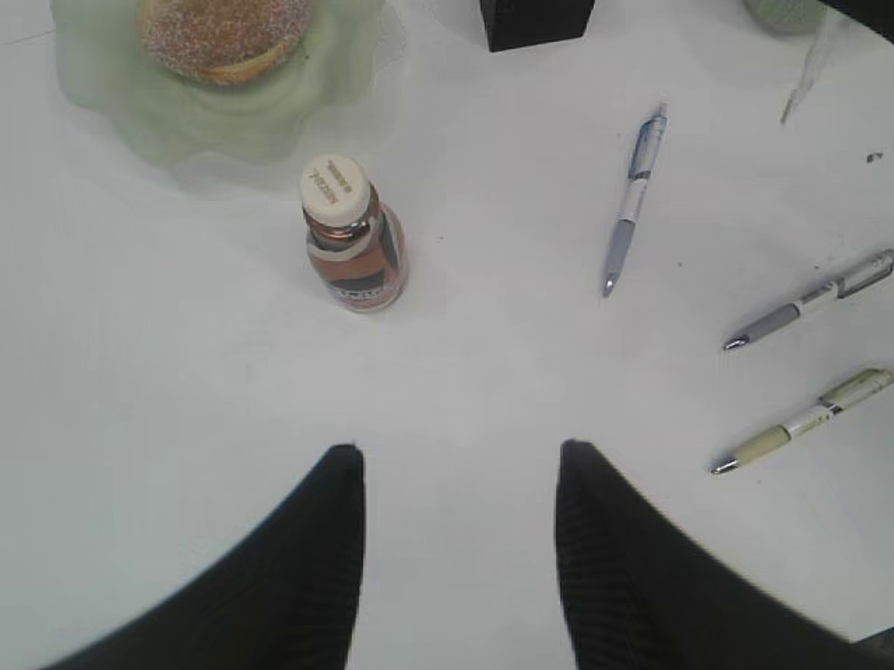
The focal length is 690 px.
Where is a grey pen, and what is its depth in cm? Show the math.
Position in the image: (653, 129)
Edges: (603, 292), (660, 103)
Size in pixels = √((660 − 603)² + (292 − 103)²) = 197 px
Real size ≈ 14.9 cm
Depth = focal length × real size / size in pixels = 690 × 14.9 / 197 = 52.2 cm
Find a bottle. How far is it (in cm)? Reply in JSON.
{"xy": [355, 236], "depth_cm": 34.2}
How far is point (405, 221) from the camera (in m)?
0.484
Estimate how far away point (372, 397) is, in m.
0.458
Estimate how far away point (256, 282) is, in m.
0.473
